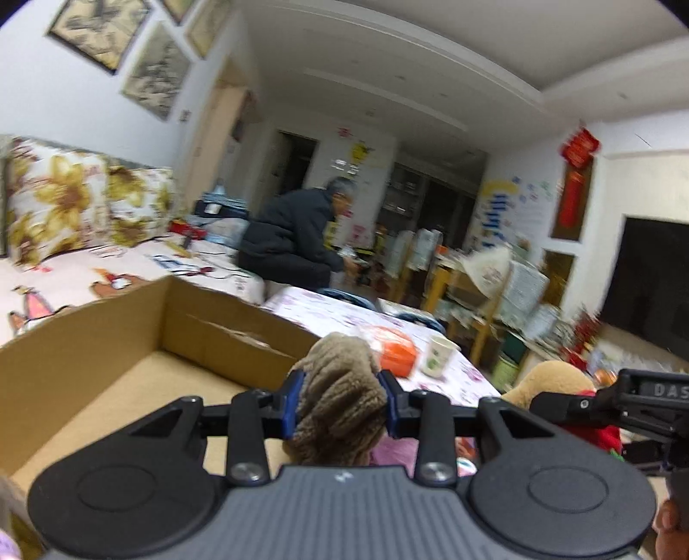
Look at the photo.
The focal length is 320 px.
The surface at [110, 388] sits 24.6 centimeters from the camera.
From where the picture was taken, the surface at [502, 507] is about 5.1 centimeters away.
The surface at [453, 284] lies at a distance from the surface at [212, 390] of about 209.7 centimeters.
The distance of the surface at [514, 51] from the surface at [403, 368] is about 241.7 centimeters.
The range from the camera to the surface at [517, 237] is 227.9 centimeters.
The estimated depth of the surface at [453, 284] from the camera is 218.8 centimeters.
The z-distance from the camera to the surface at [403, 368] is 58.1 centimeters.
